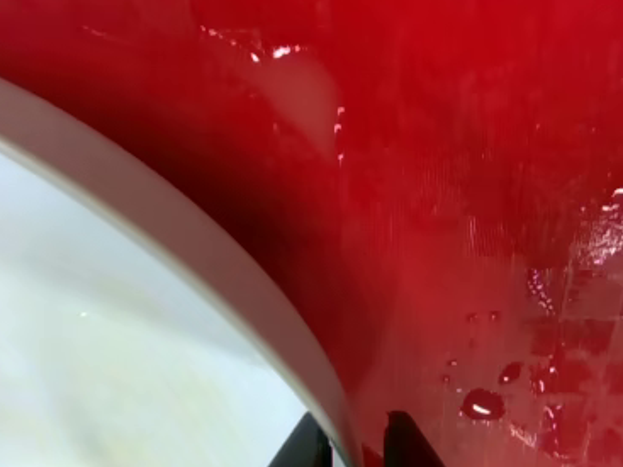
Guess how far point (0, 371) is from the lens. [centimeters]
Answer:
Its depth is about 15.4 cm.
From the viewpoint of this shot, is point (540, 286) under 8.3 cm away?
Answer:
no
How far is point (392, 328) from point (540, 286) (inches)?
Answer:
1.4 in
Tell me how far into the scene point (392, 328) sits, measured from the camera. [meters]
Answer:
Roughly 0.127 m.
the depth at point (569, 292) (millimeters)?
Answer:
Its depth is about 116 mm.
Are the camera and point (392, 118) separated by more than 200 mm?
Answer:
no
